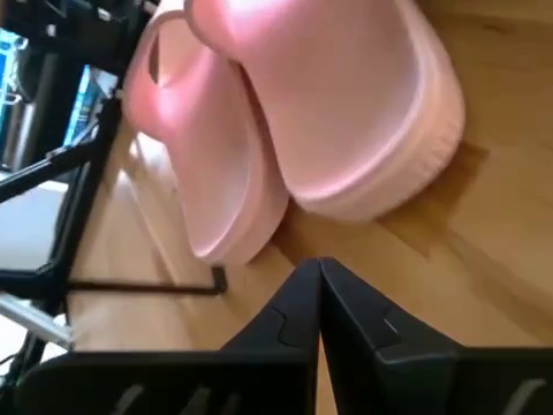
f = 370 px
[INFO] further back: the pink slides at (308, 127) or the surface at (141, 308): The surface at (141, 308).
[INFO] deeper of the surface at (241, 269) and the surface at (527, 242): The surface at (241, 269).
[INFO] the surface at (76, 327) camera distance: 489 mm.
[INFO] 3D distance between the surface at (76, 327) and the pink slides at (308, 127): 469 mm.
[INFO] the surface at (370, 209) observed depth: 136 mm.
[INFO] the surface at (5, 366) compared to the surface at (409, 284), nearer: The surface at (409, 284).
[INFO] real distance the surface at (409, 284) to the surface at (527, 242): 43 mm.
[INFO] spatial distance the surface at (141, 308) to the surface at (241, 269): 154 mm.
